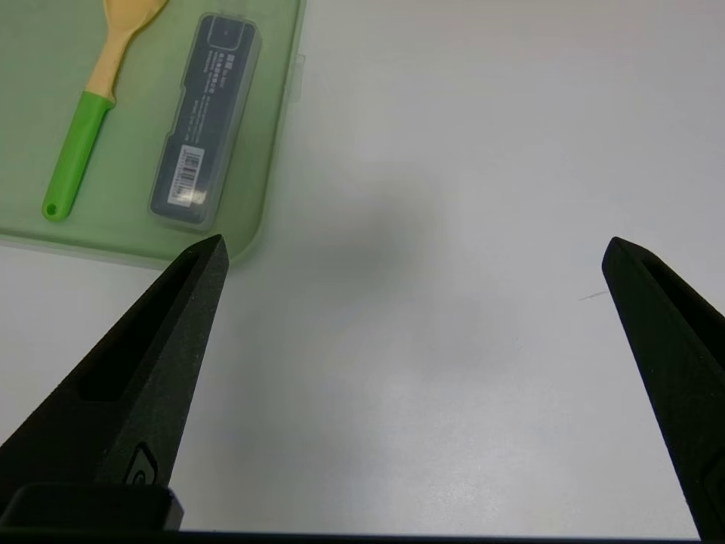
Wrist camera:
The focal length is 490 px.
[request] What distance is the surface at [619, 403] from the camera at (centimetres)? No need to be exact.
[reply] 28cm
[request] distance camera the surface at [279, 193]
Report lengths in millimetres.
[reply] 293mm
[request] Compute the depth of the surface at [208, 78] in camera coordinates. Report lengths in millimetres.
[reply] 282mm
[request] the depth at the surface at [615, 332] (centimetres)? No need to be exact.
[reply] 28cm
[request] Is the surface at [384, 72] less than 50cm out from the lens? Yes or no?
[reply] Yes
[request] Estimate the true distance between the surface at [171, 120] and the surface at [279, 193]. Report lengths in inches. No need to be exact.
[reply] 3in
